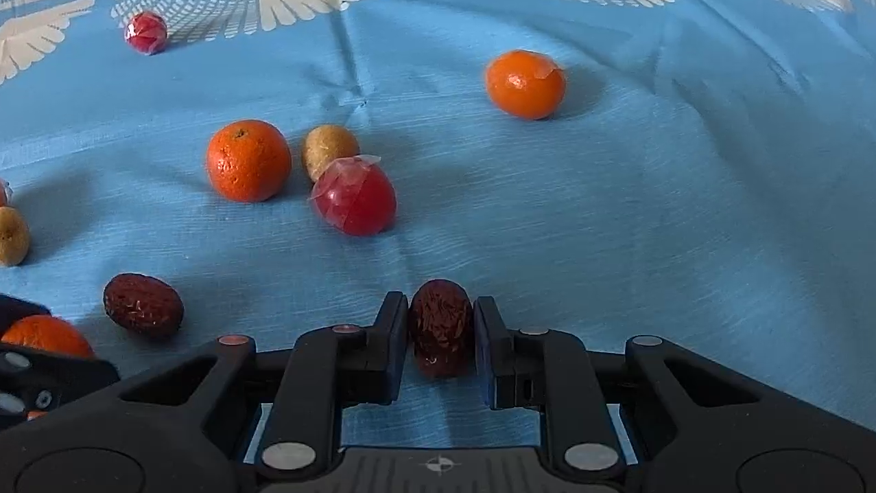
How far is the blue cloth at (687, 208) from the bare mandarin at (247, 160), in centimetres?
Around 19 cm.
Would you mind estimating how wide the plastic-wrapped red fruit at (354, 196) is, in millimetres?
Around 33 mm.
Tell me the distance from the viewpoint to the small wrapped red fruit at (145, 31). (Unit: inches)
Around 12 in.
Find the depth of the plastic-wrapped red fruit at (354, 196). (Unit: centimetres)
Around 19 cm.
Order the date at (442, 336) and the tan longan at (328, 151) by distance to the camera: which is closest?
The date.
